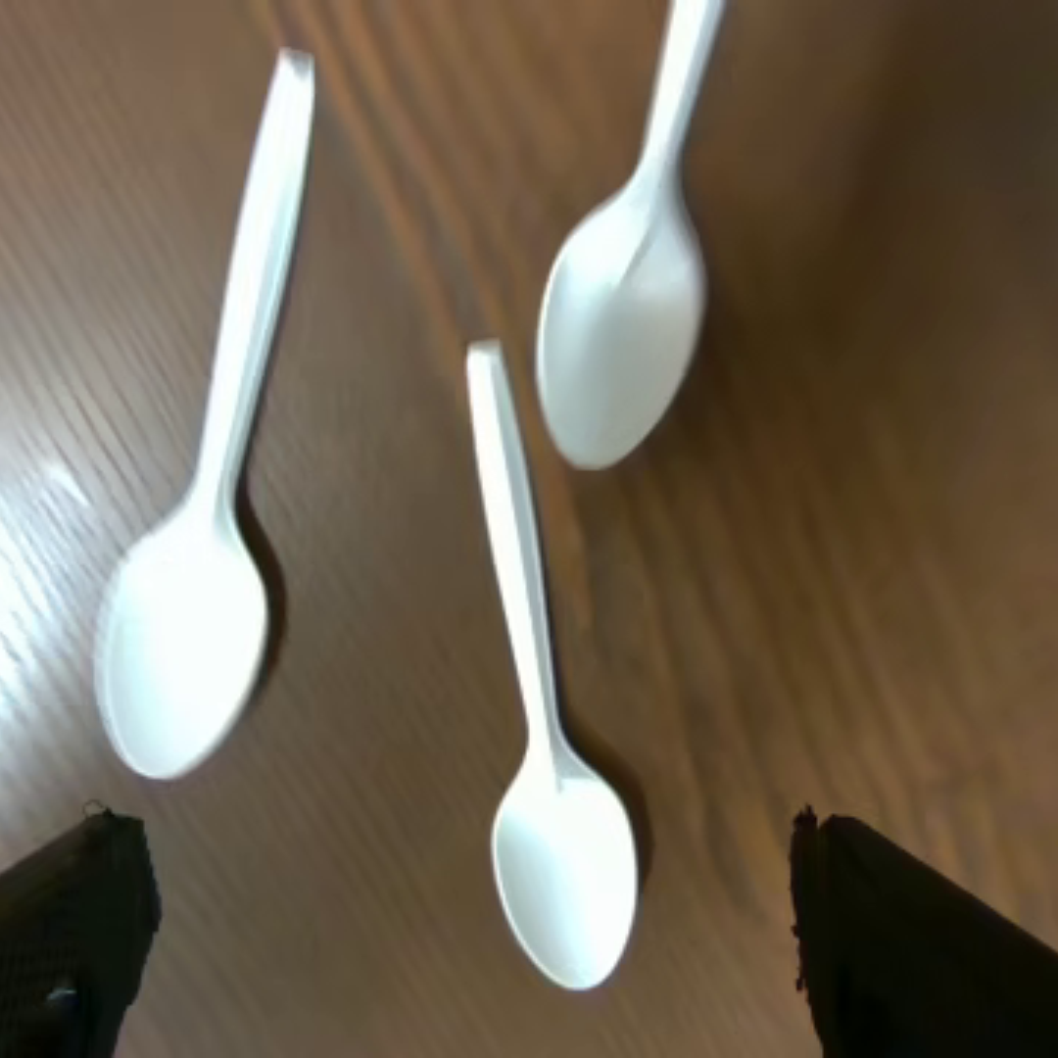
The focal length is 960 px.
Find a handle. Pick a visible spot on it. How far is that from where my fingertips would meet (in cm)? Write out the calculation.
Where the fingertips would meet: at (452, 867), depth ≈ 9.5 cm
Handle: at (492, 398), depth ≈ 23.3 cm
Ahead = object depth - fingertip depth = 23.3 - 9.5 = 13.8 cm
Right of the fingertips ≈ 0.8 cm
Down from the fingertips ≈ -6.6 cm
Total distance = √(ahead² + right² + down²) = √(13.8² + 0.8² + (-6.6)²) = 15.3 cm
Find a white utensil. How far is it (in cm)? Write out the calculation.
Location: (183, 603)
Opposite edges: (146, 775), (314, 105)
Apparent size = √((314 - 146)² + (775 - 105)²) = 691 px
Actual size ≈ 16.3 cm
Depth = focal length · actual size / apparent size = 960 · 16.3 / 691 = 22.6 cm
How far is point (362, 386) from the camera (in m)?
0.231
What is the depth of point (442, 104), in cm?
21.9
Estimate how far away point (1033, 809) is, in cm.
27.5
